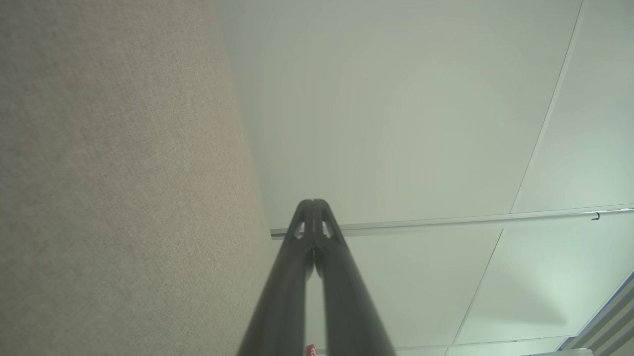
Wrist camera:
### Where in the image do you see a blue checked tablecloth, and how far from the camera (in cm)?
not in the image

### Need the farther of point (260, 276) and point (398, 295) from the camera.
point (398, 295)

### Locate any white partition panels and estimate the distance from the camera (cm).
(396, 124), 78.3 cm

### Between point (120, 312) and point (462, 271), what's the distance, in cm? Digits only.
122.7

